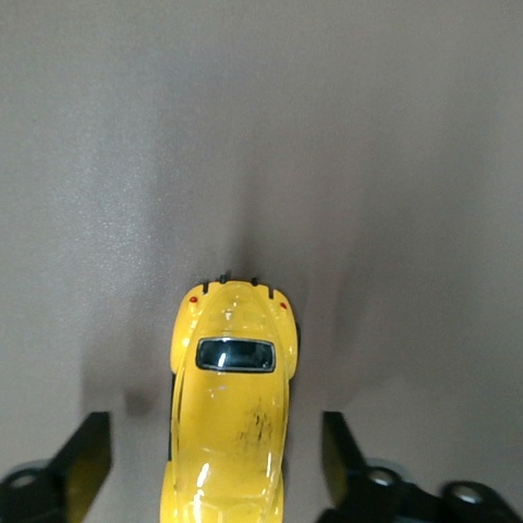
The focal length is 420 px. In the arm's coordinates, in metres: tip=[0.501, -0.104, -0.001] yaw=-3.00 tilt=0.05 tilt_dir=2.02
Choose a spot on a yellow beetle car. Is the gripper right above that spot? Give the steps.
Yellow beetle car: at (230, 414)
Spot straight below the gripper: (216, 425)
Gap right in the picture ≈ 0.007 m
Gap up in the picture ≈ 0.018 m
Picture right, in the arm's axes = (cos(yaw), sin(yaw)) = (cos(-3.00), sin(-3.00)) = (-0.990, -0.141)
Picture up, in the arm's axes = (-sin(yaw), cos(yaw)) = (0.141, -0.990)
Move = gap right * picture right + gap up * picture up = 0.007 * (-0.990, -0.141) + 0.018 * (0.141, -0.990) = (-0.004, -0.019) m
Target = tip + move = (0.501, -0.104) + (-0.004, -0.019) = (0.497, -0.123) m
Length of the move = sqrt((-0.004)^2 + (-0.019)^2) = 0.019 m
Lined up (within 0.02 m)? 0.019 < 0.02, so yes
